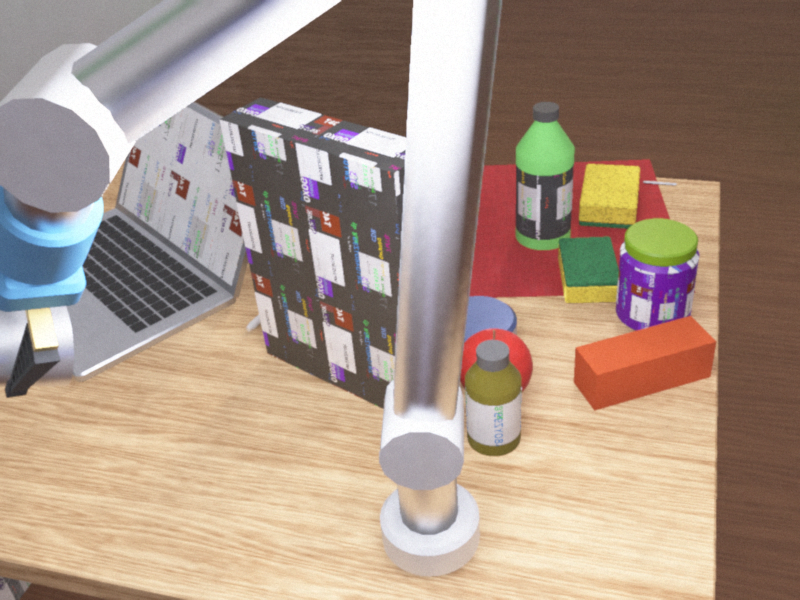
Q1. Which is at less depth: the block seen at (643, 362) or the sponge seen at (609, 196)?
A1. the block

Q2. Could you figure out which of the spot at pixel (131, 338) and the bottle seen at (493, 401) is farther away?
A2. the spot at pixel (131, 338)

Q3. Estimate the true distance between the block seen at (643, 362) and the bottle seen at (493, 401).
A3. around 0.169 meters

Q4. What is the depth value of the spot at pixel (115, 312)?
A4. around 1.092 meters

